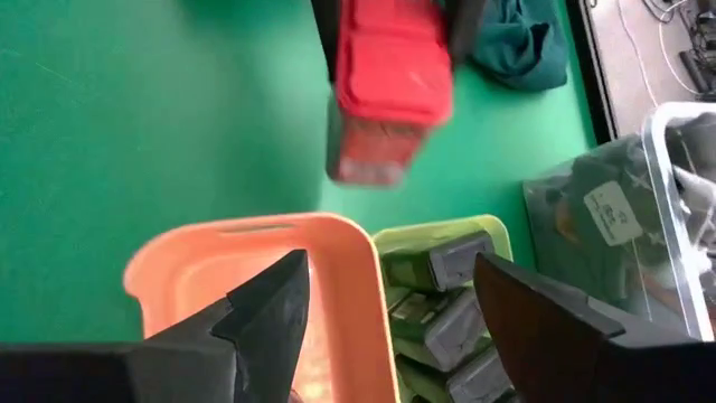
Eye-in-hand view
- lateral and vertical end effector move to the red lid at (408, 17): right by 1.0 centimetres / up by 7.6 centimetres
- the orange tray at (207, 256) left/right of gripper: left
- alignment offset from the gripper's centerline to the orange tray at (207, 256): left by 12.4 centimetres / down by 7.4 centimetres
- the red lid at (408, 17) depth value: 16.0 centimetres
